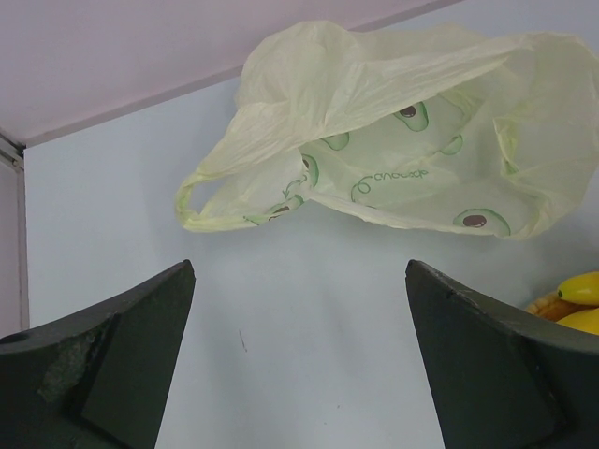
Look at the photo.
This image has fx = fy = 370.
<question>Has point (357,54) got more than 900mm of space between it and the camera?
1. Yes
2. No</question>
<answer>2</answer>
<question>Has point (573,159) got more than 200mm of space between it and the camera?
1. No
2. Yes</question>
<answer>2</answer>
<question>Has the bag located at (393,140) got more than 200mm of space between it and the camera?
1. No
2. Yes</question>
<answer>2</answer>
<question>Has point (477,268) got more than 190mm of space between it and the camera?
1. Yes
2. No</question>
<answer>1</answer>
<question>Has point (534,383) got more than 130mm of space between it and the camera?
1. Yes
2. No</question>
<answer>2</answer>
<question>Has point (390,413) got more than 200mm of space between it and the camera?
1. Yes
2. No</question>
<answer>1</answer>
